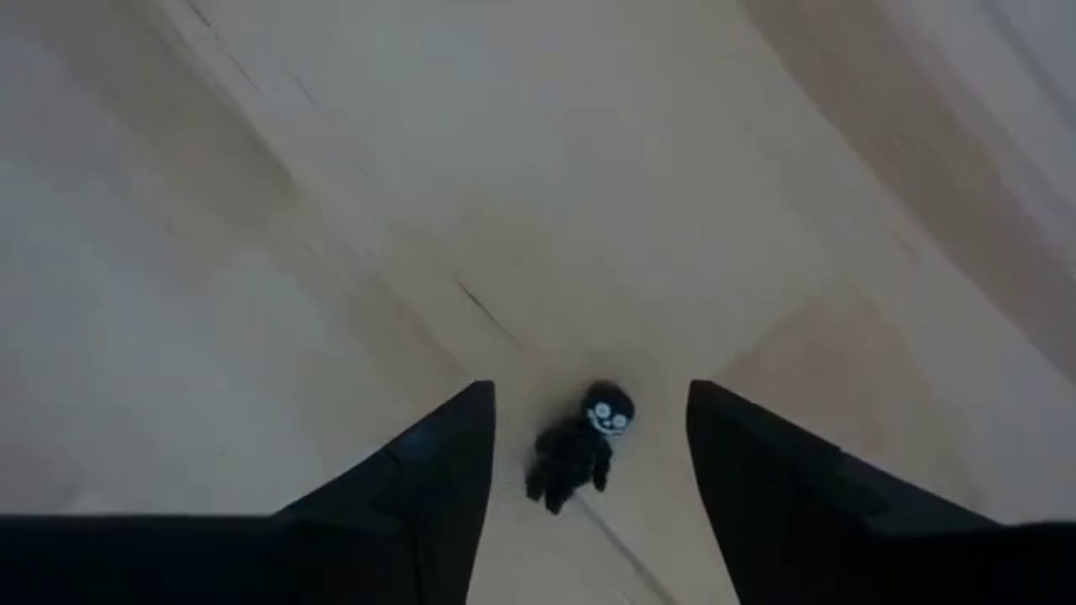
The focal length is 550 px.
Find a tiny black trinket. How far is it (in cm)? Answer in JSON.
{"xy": [577, 446], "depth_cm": 13.6}
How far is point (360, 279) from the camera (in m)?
0.14
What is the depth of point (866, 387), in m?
0.15
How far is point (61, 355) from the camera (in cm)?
13.4
